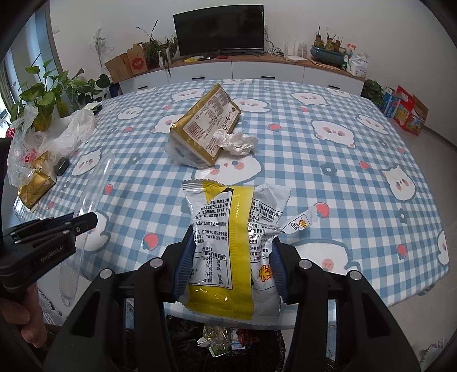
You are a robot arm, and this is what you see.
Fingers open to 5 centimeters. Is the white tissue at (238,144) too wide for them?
no
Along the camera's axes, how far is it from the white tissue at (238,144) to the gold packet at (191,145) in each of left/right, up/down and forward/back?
left 6.9 centimeters, down 0.6 centimeters, back 2.2 centimeters
